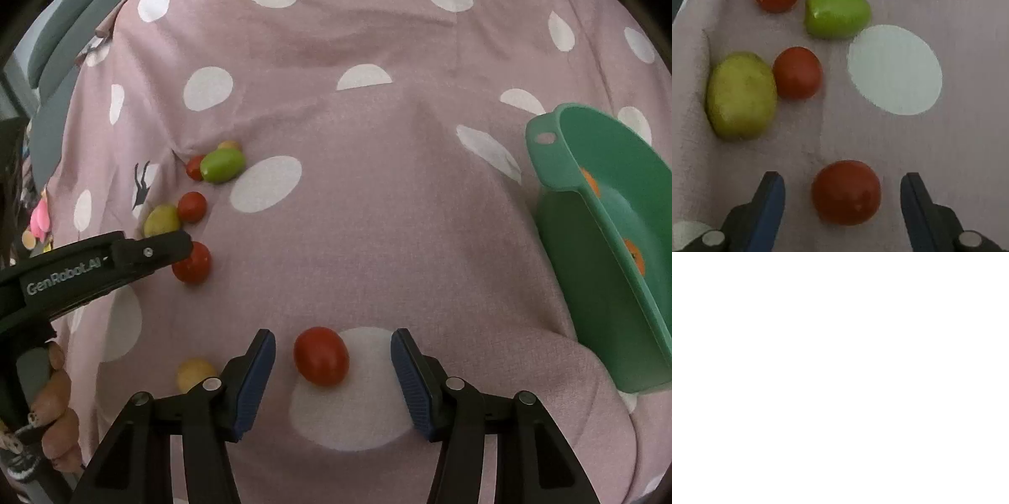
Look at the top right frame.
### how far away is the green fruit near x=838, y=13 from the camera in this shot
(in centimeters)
17.2

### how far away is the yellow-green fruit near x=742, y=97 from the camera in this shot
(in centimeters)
12.7

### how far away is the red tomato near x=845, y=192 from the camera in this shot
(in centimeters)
12.5

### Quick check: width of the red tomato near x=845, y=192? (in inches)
1.2

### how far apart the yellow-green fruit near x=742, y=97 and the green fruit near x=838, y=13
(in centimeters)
7.8

